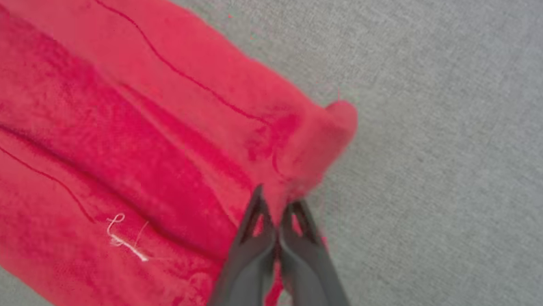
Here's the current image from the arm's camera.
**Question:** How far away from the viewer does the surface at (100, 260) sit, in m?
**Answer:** around 0.18 metres

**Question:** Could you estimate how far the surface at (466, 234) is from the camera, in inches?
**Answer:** around 8 inches

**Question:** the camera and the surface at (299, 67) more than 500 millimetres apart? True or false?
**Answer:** false

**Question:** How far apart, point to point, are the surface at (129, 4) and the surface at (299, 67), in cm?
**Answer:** around 10 centimetres

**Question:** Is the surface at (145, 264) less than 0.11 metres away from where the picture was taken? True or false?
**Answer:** false

